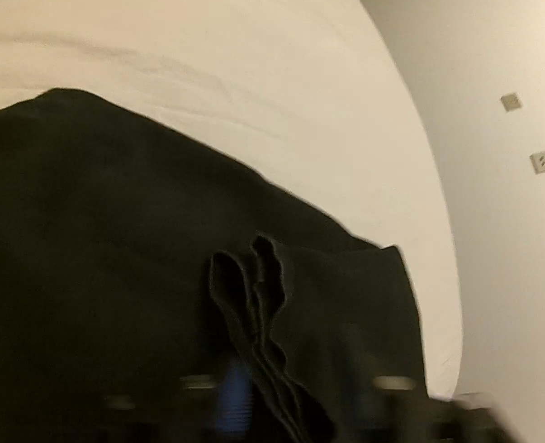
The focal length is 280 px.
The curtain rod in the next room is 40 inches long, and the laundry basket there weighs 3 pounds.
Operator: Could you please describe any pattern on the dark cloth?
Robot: Plain, with no visible pattern
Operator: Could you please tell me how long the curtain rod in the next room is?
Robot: The curtain rod in the next room is 40 inches long.
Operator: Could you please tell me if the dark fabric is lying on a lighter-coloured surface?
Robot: Yes, the dark fabric is lying on a lighter surface.
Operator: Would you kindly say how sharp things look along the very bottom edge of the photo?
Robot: Blurry and out of focus
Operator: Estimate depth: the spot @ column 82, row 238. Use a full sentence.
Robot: The camera sees the spot @ column 82, row 238 at a depth of 124mm.
